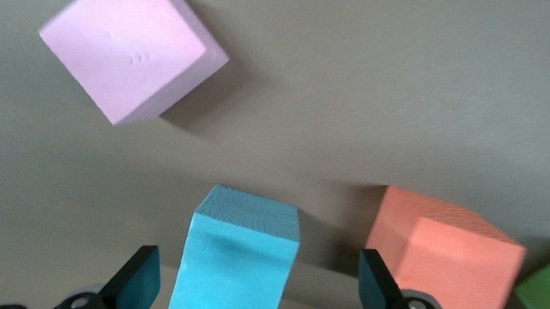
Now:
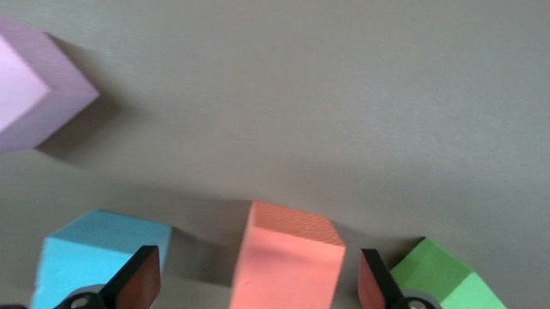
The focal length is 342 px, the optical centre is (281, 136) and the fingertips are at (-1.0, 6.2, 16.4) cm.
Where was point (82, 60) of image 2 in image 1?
[212, 20]
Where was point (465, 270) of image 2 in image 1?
out of view
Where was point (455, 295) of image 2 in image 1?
out of view
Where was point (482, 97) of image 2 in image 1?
out of view
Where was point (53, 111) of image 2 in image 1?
[193, 76]
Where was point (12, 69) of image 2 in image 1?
[169, 26]
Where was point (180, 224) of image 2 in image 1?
[305, 206]
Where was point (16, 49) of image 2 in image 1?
[173, 3]
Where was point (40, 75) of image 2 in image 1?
[197, 34]
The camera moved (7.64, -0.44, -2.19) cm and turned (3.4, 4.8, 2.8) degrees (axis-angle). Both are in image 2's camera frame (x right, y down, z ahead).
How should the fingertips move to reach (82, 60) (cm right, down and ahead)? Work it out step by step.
In image 1: (212, 20)
Lens distortion: small
Corrected for the turn = (212, 20) rotated by (-3.4, -4.8, -2.8) degrees = (178, 44)
Parallax in x = 178 - 82 = 96 px
Pixels from centre = 178 - 281 = -103 px
Depth = (focal length * move right - pixels from centre * move ahead) / parallax = (342 * 7.64 - (-103) * (-2.19)) / 96 = (2612.88 - 225.57) / 96 = 2387.31 / 96 = 24.9 cm
Right of the camera ~ -14.7 cm
Down from the camera ~ -5.6 cm
From the fingertips = (right, down, depth) - fingertips = (-14.7, -5.6, 24.9) - (-1.0, 6.2, 16.4) = (-13.7, -11.8, 8.5) cm
Is that point where the fingertips would close? no
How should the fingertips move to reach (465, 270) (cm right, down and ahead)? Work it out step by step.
In image 1: out of view, so can't triangulate
Depth ~ 22.3 cm
Right of the camera ~ 12.1 cm
Down from the camera ~ 8.9 cm
From the fingertips = (right, down, depth) - fingertips = (12.1, 8.9, 22.3) - (-1.0, 6.2, 16.4) = (13.1, 2.7, 5.9) cm
Is that point where the fingertips would close? no
